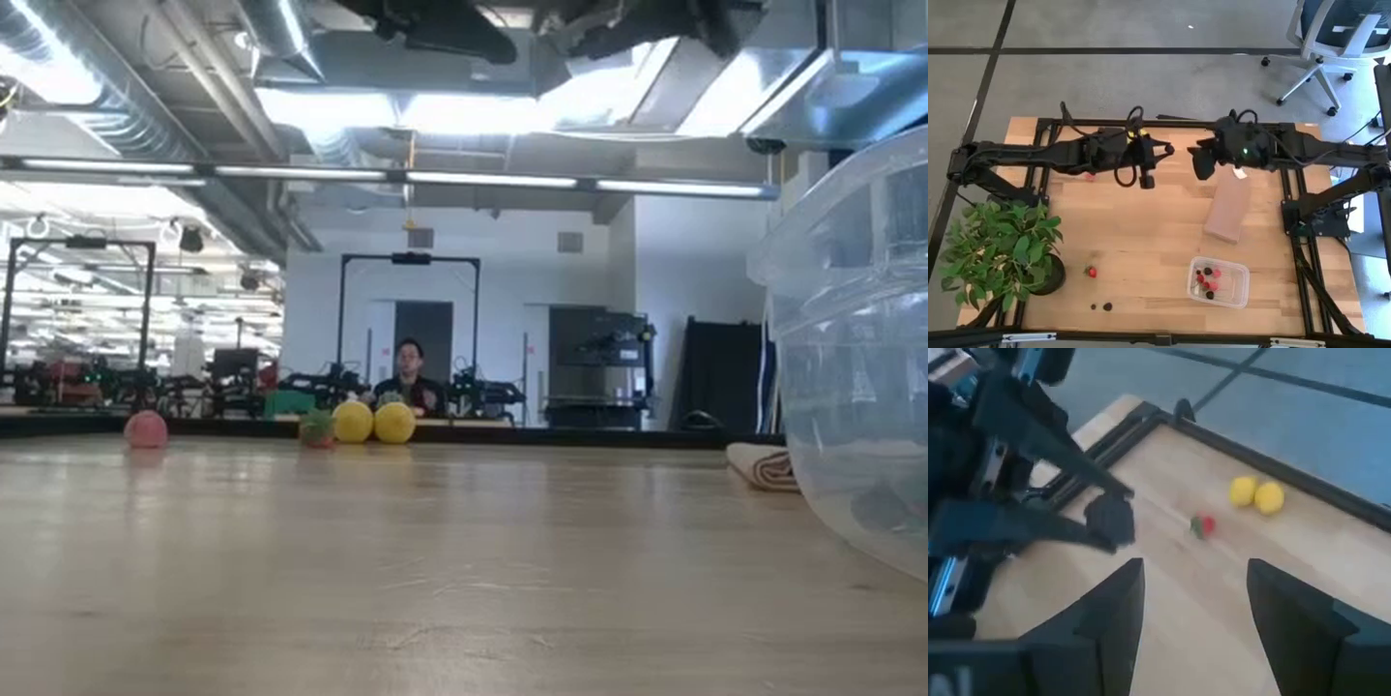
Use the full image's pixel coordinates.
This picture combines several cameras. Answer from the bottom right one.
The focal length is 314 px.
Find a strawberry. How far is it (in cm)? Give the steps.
Pixel: (1202, 527)
Endpoints: (1201, 539), (1203, 516)
Size in pixels = √((1203 - 1201)² + (539 - 516)²) = 23 px
True size ≈ 3.8 cm
Depth = focal length · true size / size in pixels = 314 · 3.8 / 23 = 51.9 cm
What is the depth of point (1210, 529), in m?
0.50
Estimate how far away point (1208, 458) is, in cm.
60.8
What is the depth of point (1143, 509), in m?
0.58
